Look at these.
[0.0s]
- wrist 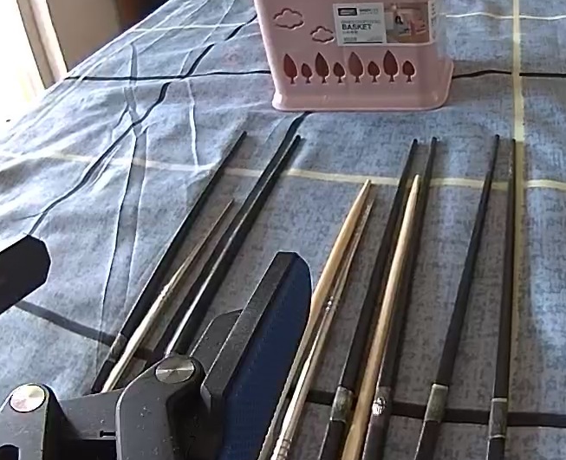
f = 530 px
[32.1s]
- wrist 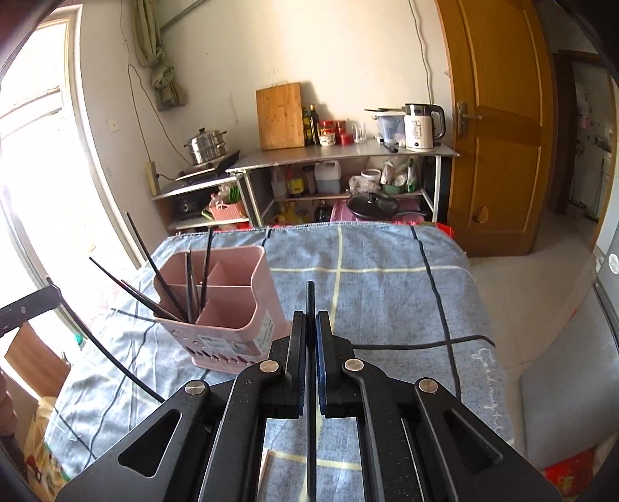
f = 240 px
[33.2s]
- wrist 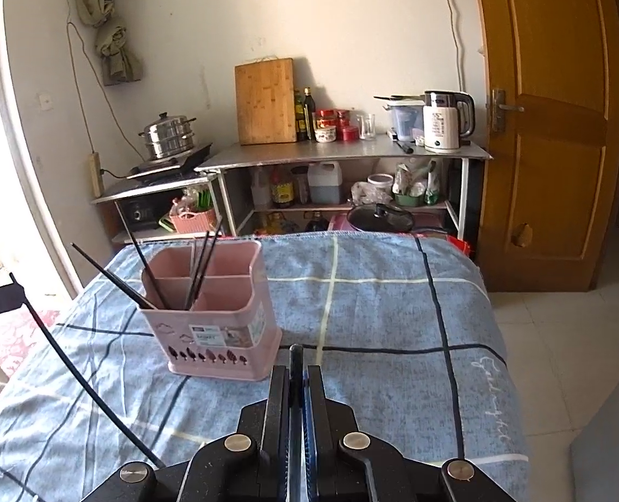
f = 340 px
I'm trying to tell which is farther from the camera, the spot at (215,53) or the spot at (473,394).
the spot at (215,53)
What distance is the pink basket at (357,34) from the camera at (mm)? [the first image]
Depth: 377 mm.
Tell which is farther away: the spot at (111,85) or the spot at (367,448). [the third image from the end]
It's the spot at (111,85).
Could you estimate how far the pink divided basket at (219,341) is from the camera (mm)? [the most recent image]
360 mm, roughly.
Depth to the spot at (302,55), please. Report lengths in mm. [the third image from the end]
Roughly 407 mm from the viewpoint.
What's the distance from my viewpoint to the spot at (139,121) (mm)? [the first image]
478 mm or so.
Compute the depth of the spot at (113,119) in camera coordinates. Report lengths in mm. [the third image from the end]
499 mm.
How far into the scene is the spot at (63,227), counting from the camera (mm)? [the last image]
The camera is 1294 mm from the spot at (63,227).
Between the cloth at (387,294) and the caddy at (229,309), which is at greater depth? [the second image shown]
The cloth is deeper.
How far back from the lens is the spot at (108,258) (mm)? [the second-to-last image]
Roughly 1275 mm from the viewpoint.
